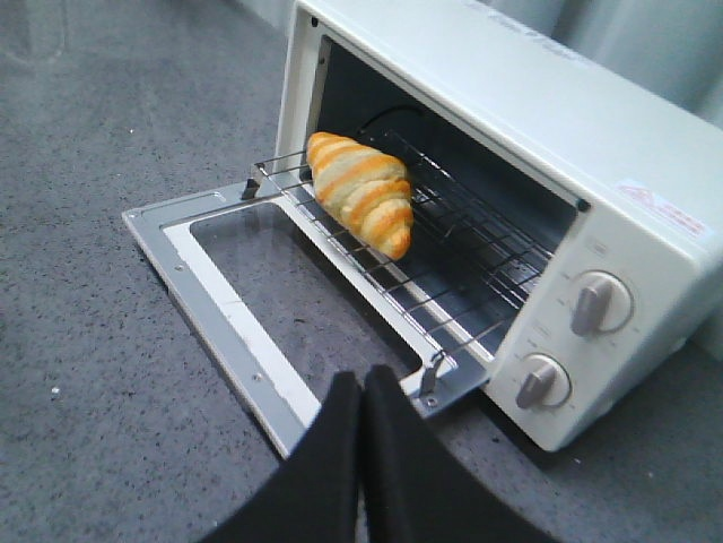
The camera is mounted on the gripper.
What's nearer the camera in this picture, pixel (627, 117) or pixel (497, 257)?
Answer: pixel (627, 117)
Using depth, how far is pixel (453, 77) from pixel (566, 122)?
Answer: roughly 0.080 m
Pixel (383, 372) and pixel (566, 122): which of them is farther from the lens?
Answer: pixel (566, 122)
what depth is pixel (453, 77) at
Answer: roughly 0.376 m
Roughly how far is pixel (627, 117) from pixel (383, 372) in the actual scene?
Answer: roughly 0.359 m
